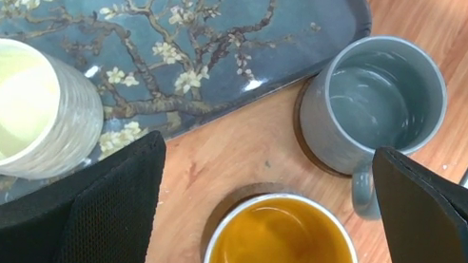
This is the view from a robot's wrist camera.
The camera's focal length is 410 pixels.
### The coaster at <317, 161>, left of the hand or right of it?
Right

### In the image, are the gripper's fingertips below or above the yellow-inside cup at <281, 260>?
Above

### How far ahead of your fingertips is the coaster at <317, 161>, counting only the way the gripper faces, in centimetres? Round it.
About 11 centimetres

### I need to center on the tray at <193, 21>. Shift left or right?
Left

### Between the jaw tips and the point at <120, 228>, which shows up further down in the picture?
The point at <120, 228>

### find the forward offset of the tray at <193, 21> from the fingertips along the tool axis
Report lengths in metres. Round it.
About 0.22 metres

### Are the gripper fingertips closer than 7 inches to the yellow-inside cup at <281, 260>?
No

